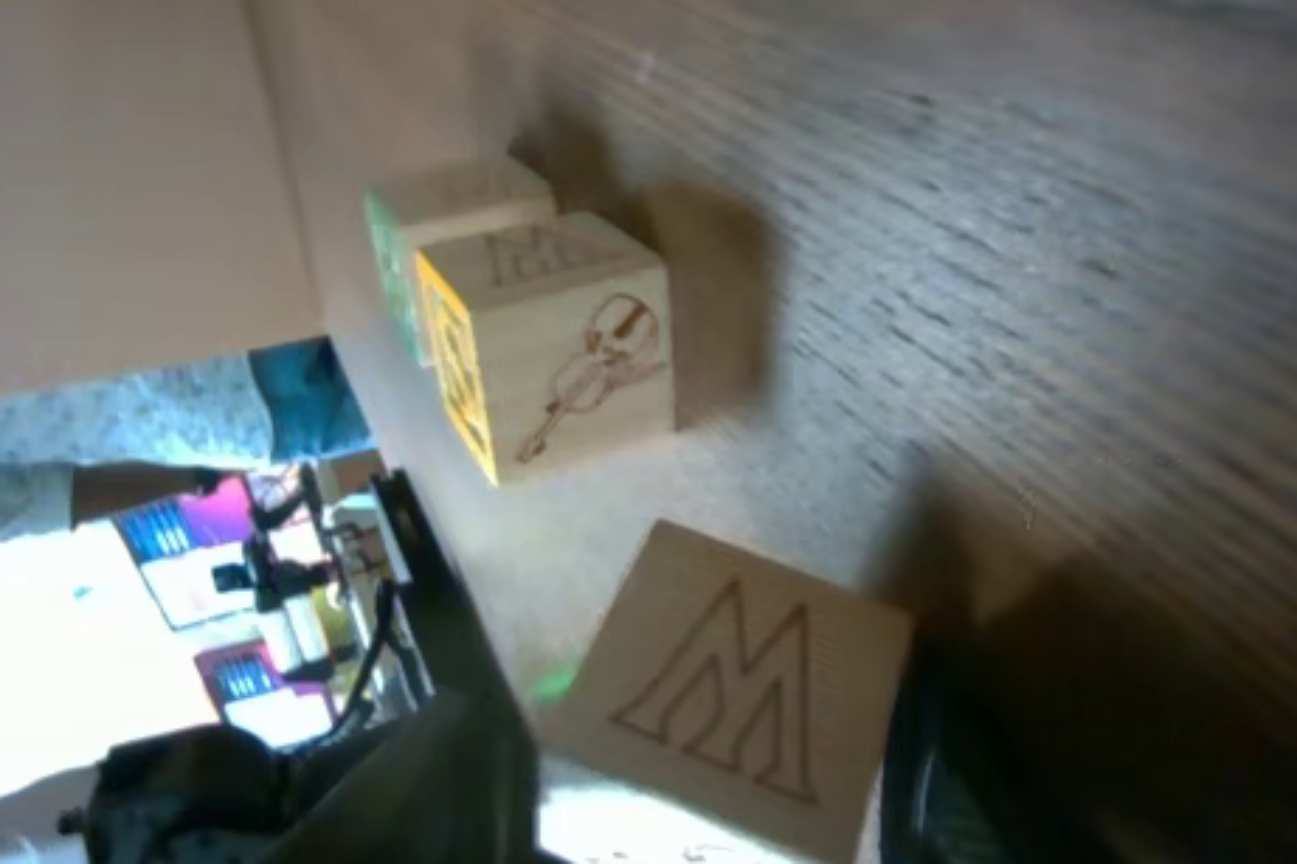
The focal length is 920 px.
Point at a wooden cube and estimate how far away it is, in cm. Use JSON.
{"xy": [718, 724], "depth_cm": 8.8}
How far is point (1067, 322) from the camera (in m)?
0.069
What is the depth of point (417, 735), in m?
0.079
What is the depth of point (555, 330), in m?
0.126
